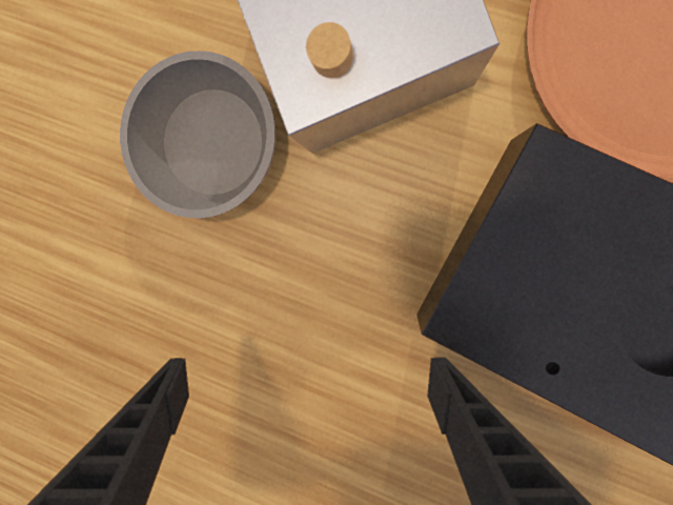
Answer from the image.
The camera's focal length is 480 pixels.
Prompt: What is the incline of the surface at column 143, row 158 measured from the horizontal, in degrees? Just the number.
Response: 71

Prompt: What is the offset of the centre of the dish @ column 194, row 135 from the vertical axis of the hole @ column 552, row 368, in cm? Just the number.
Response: 17.8

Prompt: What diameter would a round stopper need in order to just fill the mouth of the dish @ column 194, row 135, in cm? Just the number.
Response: 6.8

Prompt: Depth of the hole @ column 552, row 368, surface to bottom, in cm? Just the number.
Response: 0.7

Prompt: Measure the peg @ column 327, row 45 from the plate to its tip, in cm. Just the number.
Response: 1.2

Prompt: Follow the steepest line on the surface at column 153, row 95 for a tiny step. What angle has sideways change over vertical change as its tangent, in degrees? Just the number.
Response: 18

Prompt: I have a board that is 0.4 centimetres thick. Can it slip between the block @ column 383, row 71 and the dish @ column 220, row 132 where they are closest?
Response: Yes.

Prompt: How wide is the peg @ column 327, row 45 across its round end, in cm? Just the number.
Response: 1.6

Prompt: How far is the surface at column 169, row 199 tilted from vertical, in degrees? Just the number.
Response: 16

